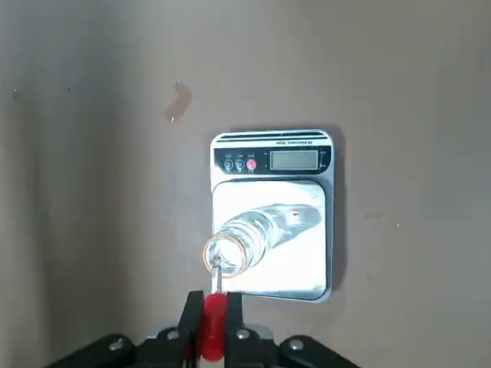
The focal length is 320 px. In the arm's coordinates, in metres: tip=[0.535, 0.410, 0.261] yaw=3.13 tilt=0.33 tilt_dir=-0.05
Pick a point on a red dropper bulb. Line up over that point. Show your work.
Red dropper bulb: at (214, 327)
Where the gripper would land: (291, 222)
Offset right in the image: about 0.007 m, after correcting for the viewing angle (in raw pixels, the point is left of the landing spot)
Offset up in the image: about 0.002 m
Image right, in the arm's axes = (cos(yaw), sin(yaw)) = (cos(3.13), sin(3.13)) = (-1.000, 0.012)
Image up, in the arm's axes = (-sin(yaw), cos(yaw)) = (-0.012, -1.000)
Move = offset right * image right + offset up * image up = 0.007 * (-1.000, 0.012) + 0.002 * (-0.012, -1.000) = (-0.007, -0.002) m
New position = tip + move = (0.535, 0.410) + (-0.007, -0.002) = (0.528, 0.408) m
Distance to move = sqrt((-0.007)^2 + (-0.002)^2) = 0.007 m
Lined up already (within 0.02 m)? 0.007 < 0.02, so yes
